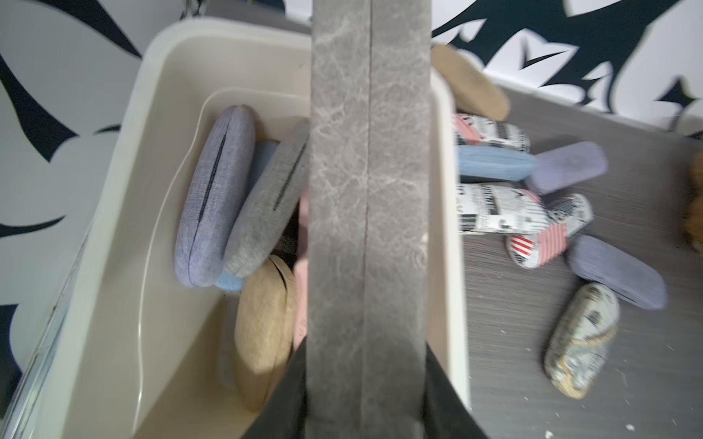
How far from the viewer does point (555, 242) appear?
1.149 ft

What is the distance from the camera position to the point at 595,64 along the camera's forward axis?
17.08 inches

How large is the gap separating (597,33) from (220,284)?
0.617m

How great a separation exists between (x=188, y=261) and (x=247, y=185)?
74 mm

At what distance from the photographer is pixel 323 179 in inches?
2.41

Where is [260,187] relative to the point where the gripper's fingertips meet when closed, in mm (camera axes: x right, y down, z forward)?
(-79, -68, 103)

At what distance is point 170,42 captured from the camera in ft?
0.542

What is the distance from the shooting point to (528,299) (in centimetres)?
36.2

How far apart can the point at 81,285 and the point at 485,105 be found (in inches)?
18.80

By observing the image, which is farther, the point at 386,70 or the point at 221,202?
the point at 221,202

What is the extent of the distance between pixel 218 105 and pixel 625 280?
0.557 metres

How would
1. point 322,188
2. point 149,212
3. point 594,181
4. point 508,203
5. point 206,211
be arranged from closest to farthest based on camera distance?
point 322,188 < point 149,212 < point 206,211 < point 508,203 < point 594,181

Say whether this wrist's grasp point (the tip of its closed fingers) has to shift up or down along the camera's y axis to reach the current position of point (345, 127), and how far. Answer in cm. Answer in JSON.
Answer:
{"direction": "up", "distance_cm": 7.0}

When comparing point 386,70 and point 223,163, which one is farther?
point 223,163

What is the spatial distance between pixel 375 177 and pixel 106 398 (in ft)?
0.656

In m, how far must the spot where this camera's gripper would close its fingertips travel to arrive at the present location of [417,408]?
0.040

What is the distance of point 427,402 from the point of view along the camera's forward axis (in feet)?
0.230

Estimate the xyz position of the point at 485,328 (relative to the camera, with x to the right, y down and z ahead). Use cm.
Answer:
(17.6, 15.3, 34.1)

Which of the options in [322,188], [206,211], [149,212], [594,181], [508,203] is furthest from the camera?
[594,181]

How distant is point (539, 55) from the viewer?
0.433 meters

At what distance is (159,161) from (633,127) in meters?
0.778

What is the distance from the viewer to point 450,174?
7.35 inches

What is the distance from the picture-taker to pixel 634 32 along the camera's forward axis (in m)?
0.380

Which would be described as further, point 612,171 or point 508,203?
point 612,171

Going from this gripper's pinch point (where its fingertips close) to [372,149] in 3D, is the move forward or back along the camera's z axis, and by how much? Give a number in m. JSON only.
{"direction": "back", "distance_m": 0.033}

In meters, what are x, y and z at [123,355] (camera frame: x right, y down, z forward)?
(-0.144, 0.083, 0.150)

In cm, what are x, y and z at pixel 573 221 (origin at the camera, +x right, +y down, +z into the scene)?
(31.7, 1.4, 36.2)
